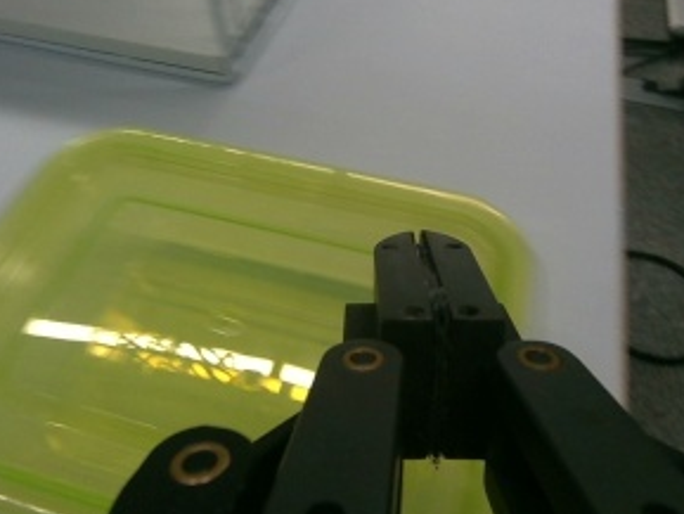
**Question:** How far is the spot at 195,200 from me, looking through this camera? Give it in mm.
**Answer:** 224 mm

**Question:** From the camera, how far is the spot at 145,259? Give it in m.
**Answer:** 0.195 m

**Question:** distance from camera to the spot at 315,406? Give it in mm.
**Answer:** 64 mm

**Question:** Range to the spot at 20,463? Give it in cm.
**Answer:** 15.9 cm

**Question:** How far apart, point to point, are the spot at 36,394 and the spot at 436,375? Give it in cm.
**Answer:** 13.7 cm

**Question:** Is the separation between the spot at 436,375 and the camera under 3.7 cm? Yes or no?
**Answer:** no

